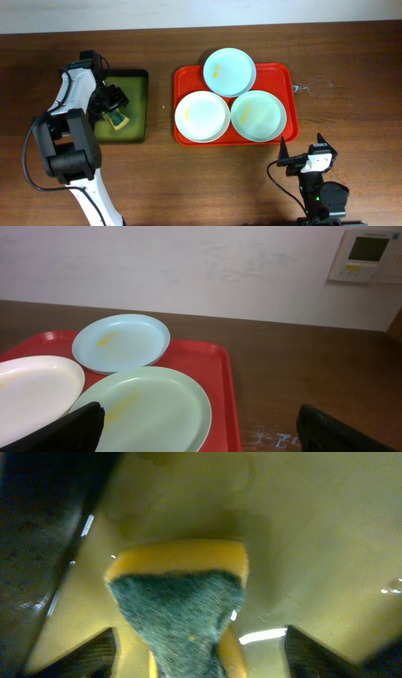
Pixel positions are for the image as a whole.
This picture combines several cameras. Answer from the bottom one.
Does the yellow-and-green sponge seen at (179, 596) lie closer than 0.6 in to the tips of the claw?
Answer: no
